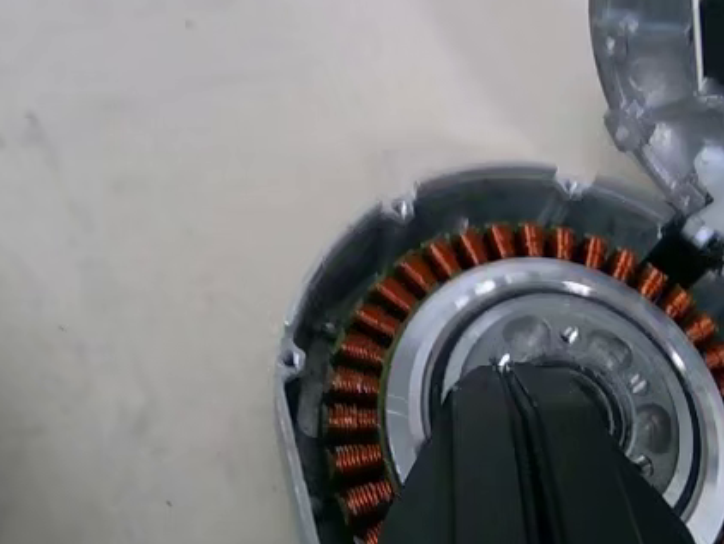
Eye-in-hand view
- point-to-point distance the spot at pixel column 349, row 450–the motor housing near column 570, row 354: 0.043m.
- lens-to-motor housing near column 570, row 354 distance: 0.114m.
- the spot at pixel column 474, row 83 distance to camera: 0.180m.
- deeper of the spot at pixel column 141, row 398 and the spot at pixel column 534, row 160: The spot at pixel column 534, row 160.
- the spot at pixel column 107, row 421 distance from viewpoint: 0.122m.
